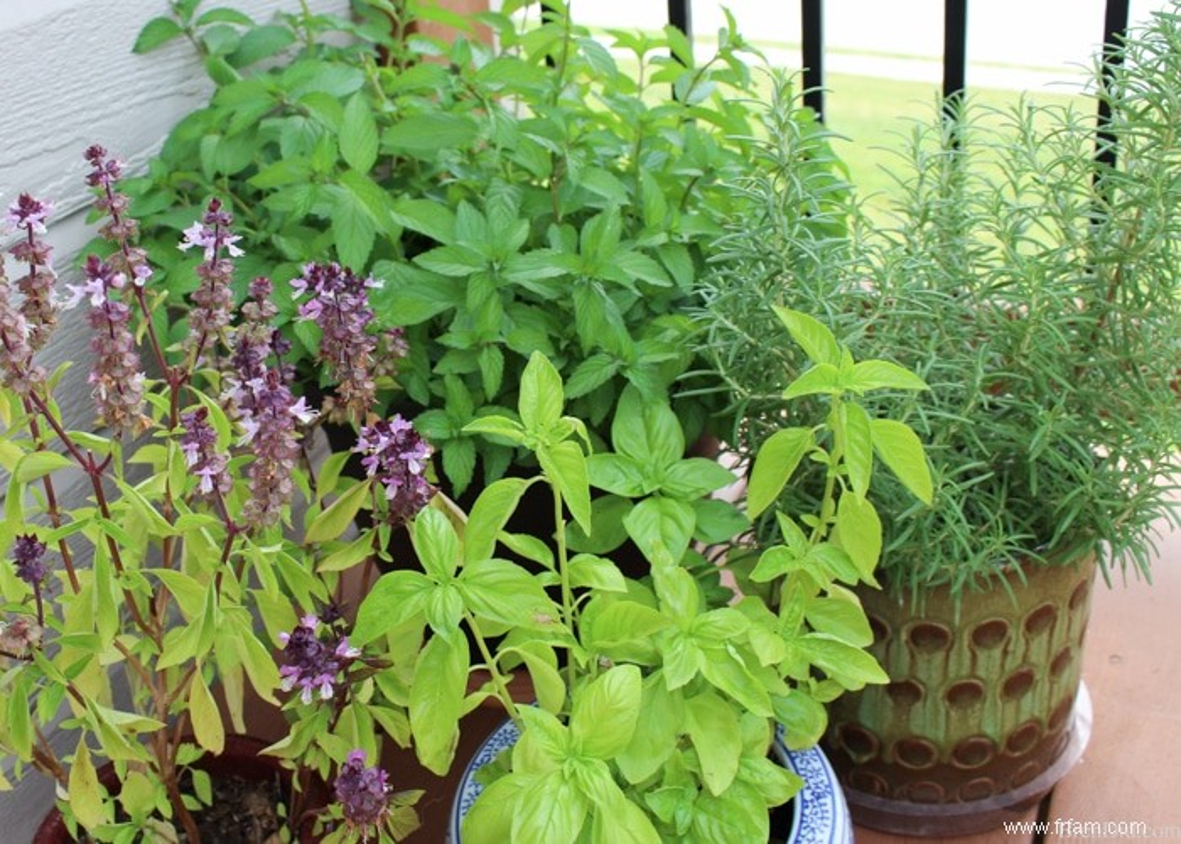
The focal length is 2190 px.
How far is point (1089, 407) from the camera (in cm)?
158.0
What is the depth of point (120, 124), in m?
1.77
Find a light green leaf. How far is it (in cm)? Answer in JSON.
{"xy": [439, 701], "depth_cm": 135.7}
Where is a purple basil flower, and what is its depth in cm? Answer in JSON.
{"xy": [112, 348], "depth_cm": 136.9}
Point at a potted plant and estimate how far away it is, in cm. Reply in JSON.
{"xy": [994, 414], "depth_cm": 157.2}
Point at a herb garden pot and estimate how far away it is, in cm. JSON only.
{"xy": [969, 704], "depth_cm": 164.5}
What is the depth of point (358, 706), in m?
1.47
